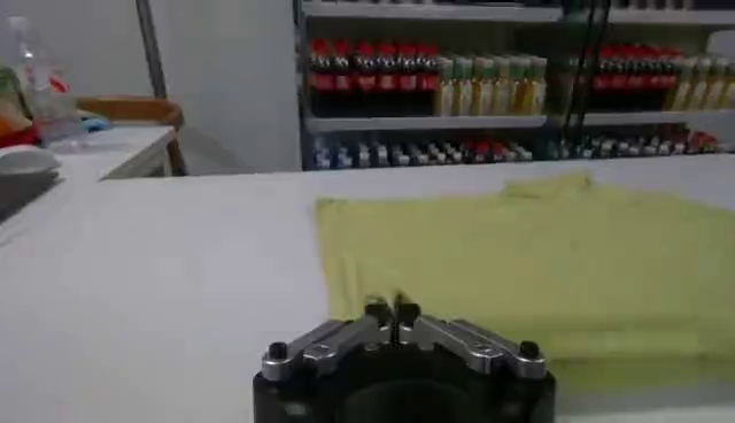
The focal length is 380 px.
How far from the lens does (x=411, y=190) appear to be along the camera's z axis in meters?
0.559

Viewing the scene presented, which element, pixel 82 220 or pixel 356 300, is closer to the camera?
pixel 356 300

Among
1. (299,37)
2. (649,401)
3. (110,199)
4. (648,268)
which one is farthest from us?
(299,37)

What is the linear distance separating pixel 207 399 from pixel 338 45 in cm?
129.2

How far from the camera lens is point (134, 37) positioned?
5.269 ft

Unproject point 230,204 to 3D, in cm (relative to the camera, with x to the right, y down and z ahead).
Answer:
(-18.7, -1.6, 51.2)

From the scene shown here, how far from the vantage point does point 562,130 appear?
137.2 cm

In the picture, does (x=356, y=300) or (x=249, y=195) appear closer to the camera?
(x=356, y=300)

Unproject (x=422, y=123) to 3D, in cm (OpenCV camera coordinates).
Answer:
(19.0, -33.0, 135.1)

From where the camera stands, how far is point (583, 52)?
4.102 feet

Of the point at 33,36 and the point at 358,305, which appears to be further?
the point at 33,36

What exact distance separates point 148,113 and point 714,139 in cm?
237.6

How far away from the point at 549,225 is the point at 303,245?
0.296 m

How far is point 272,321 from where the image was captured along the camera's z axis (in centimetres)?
30.6

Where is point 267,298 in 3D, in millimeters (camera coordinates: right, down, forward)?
(-89, 72, 331)

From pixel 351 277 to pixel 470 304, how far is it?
0.110 meters

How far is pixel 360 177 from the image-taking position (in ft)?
1.994

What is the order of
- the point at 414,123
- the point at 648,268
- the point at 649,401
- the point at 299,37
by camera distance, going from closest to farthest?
the point at 649,401
the point at 648,268
the point at 299,37
the point at 414,123

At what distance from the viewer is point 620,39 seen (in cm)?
167.7

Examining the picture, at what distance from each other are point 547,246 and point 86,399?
0.423m

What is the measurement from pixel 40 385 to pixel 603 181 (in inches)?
27.94

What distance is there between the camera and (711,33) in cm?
179.5

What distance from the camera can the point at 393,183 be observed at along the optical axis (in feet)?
1.913
